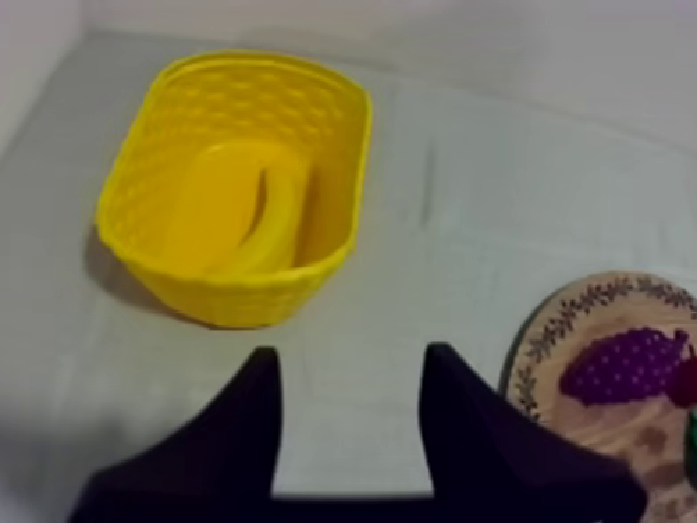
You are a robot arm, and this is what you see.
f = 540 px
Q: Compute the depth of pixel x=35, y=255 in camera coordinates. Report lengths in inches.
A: Around 18.2 inches
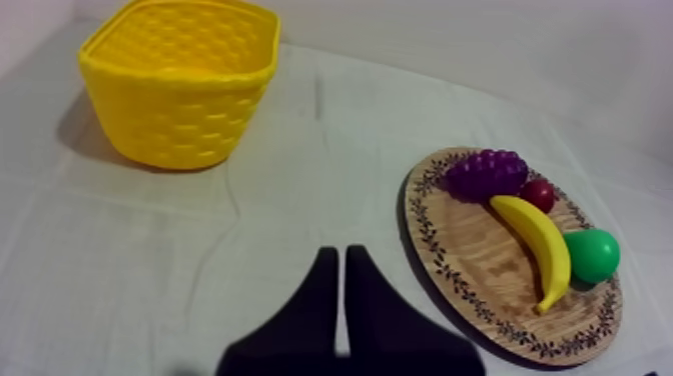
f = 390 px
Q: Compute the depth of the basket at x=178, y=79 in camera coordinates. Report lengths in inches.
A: Around 11.0 inches
